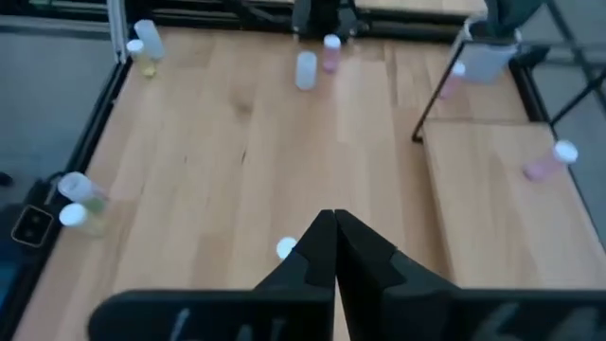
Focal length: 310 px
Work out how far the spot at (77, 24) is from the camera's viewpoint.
It's about 63.4 centimeters away.
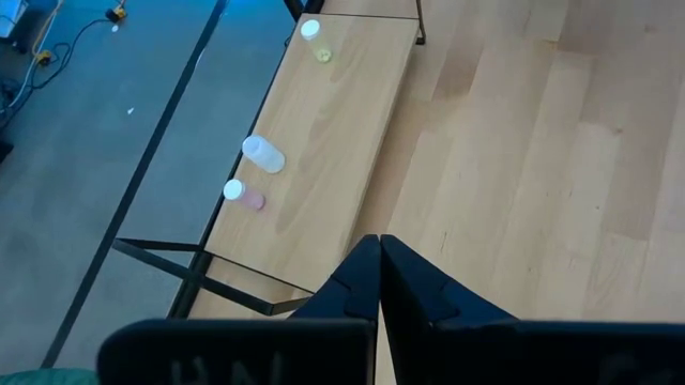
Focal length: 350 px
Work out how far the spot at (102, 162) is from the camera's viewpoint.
It's about 196.1 centimeters away.
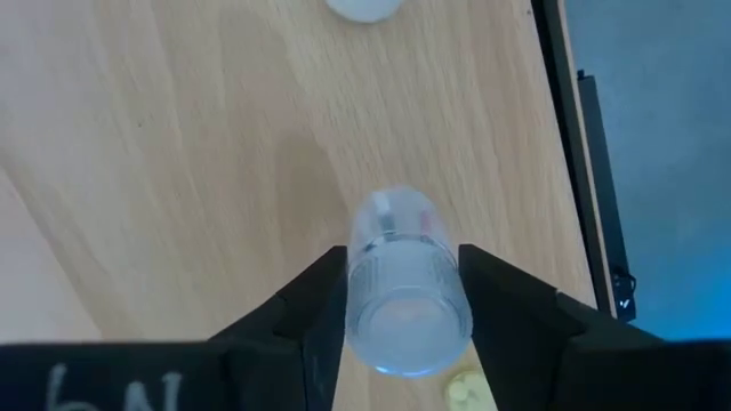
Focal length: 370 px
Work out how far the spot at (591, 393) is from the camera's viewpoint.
It's about 5.3 centimeters away.
